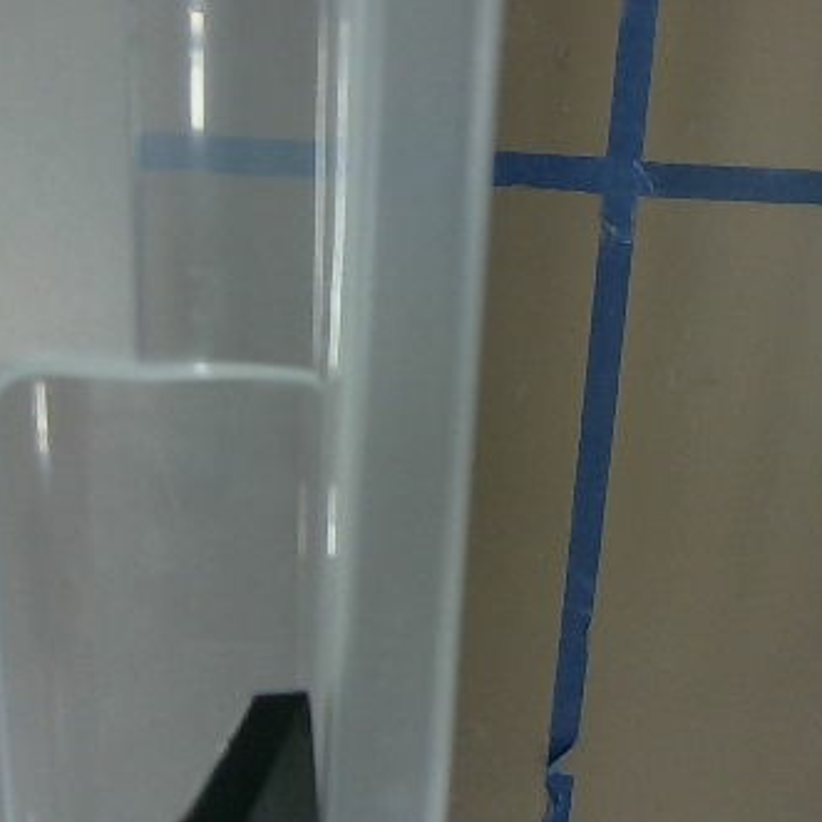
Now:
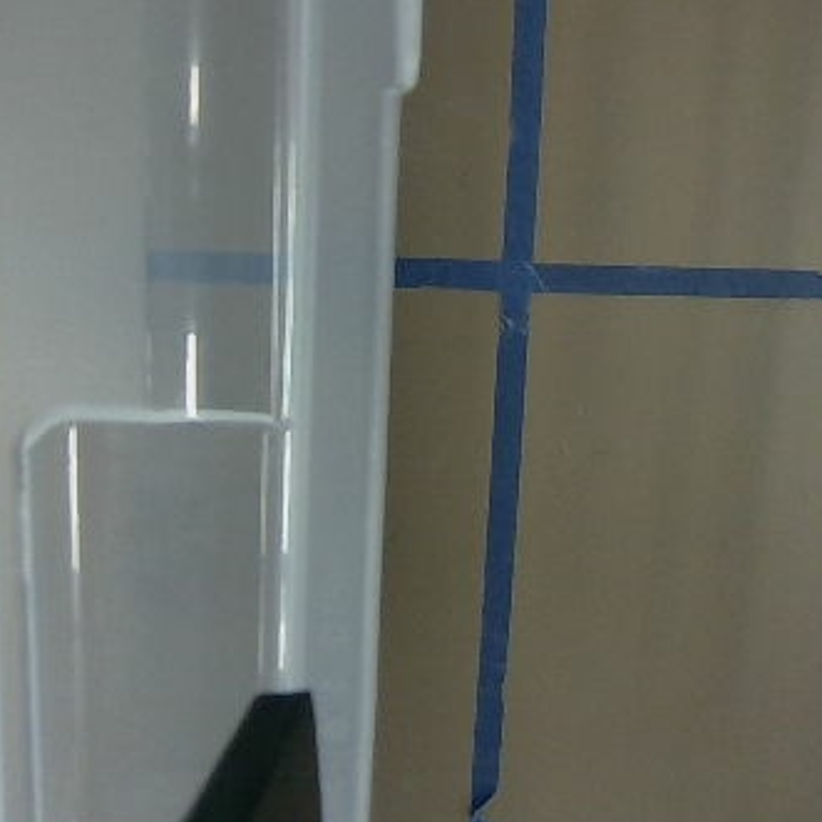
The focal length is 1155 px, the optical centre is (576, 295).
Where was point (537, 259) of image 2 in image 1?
[647, 157]
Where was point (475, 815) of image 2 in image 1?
[553, 766]
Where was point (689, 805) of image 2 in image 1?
[785, 764]
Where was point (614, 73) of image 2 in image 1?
out of view
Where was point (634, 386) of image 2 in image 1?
[751, 307]
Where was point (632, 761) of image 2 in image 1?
[725, 715]
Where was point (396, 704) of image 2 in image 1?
[469, 647]
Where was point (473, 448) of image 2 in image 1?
[564, 372]
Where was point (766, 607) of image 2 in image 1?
out of view
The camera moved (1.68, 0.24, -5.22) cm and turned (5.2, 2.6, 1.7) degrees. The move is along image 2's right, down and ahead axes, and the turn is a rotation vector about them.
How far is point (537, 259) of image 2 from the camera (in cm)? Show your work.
Match in image 1: (647, 157)
Lens distortion: small
With the camera's turn undone = (647, 157) rotated by (-5.2, -2.6, -1.7) degrees = (592, 261)
Disparity in x = 592 - 537 = 55 px
Pixels from centre = 592 - 576 = 16 px
Depth = (focal length × move right - pixels from centre × move ahead) / disparity = (1155 × 1.68 - 16 × (-5.22)) / 55 = (1940.4 - (-83.52)) / 55 = 2023.92 / 55 = 36.8 cm
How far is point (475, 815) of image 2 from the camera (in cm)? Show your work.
Match in image 1: (553, 766)
Lens distortion: small
With the camera's turn undone = (553, 766) rotated by (-5.2, -2.6, -1.7) degrees = (515, 896)
Disparity in y = 896 - 815 = 81 px
Pixels from centre = 896 - 295 = 601 px
Depth = (focal length × move down - pixels from centre × move ahead) / disparity = (1155 × 0.24 - 601 × (-5.22)) / 81 = (277.2 - (-3137.22)) / 81 = 3414.42 / 81 = 42.2 cm
